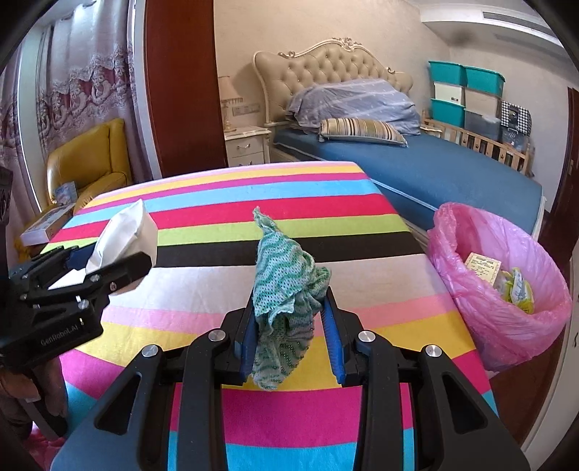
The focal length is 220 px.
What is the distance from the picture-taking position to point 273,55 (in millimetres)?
1481

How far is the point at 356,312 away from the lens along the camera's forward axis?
0.178m

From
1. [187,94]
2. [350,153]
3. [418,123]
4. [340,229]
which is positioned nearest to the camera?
[340,229]

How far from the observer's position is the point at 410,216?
81.1 cm

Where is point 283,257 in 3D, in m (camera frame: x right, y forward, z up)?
(-0.004, 0.102, -0.008)

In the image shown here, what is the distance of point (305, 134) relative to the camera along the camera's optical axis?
152.3cm

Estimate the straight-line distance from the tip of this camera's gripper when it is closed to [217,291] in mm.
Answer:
107

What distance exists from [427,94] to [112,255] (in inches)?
150.09

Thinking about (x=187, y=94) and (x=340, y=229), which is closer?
(x=340, y=229)

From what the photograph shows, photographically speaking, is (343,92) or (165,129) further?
(343,92)

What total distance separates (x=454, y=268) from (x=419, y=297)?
46 mm

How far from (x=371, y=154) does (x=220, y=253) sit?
1.036m

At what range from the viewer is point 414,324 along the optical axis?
0.529 ft

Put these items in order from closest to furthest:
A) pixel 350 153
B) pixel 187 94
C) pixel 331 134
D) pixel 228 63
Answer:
pixel 187 94 < pixel 350 153 < pixel 331 134 < pixel 228 63

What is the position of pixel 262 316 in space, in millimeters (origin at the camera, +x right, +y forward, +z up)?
(-13, 96, -34)

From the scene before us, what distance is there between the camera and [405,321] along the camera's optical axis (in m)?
0.164

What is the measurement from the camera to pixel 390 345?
2.81 inches

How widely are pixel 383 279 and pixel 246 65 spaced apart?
210.2 cm

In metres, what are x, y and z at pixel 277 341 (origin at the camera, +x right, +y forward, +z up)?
(-0.007, 0.103, -0.050)

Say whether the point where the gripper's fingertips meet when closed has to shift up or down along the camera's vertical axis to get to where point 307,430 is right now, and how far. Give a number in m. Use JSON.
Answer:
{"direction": "down", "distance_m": 0.084}

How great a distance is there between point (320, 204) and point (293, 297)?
0.253 metres

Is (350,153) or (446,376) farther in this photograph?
(350,153)

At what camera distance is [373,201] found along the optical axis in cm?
33.6

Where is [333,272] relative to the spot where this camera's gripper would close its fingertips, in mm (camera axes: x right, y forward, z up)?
(41, 89, 4)

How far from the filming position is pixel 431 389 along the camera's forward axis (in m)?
0.048

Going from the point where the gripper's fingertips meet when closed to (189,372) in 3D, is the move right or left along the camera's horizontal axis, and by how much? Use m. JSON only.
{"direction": "left", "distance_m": 0.033}

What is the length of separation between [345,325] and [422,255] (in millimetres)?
193
